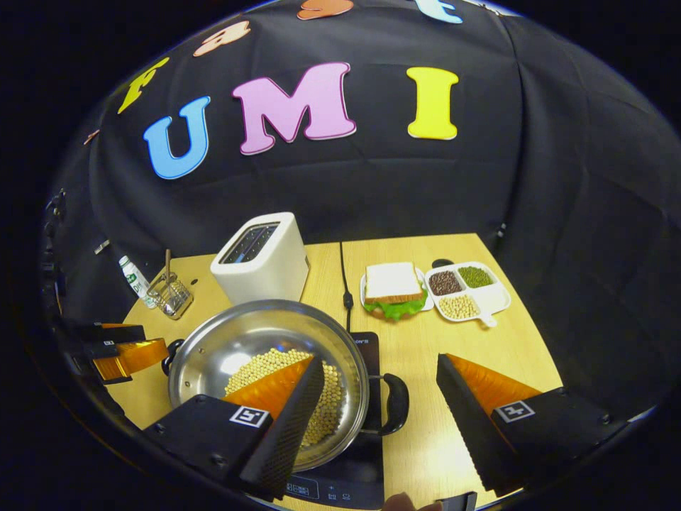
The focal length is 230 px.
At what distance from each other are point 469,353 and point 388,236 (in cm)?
57.4

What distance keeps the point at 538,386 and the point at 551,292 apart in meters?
0.640

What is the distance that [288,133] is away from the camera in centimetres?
59.7

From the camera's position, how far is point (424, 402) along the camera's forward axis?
24.3 centimetres

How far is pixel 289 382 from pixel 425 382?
0.262m

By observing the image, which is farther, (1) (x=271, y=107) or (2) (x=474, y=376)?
(1) (x=271, y=107)

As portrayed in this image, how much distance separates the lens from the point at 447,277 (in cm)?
44.8

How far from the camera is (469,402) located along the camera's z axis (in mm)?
68

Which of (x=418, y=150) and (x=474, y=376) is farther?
(x=418, y=150)

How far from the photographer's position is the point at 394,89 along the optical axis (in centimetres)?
48.9

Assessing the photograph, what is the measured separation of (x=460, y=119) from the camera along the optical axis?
1.708 feet

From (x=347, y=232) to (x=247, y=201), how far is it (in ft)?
1.253

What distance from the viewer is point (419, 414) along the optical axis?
22.8cm

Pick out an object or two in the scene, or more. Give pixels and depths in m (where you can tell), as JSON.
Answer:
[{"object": "sandwich plate", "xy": [391, 287], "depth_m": 0.411}, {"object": "divided bean dish", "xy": [468, 287], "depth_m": 0.392}, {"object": "black cable", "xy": [345, 283]}, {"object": "cooktop", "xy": [348, 483]}, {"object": "pot", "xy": [255, 333], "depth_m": 0.323}]

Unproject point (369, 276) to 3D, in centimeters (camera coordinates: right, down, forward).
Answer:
(5.9, 4.8, 45.9)

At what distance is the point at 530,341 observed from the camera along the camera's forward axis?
26.4 cm

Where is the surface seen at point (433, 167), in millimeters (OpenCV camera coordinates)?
(283, -323, 636)
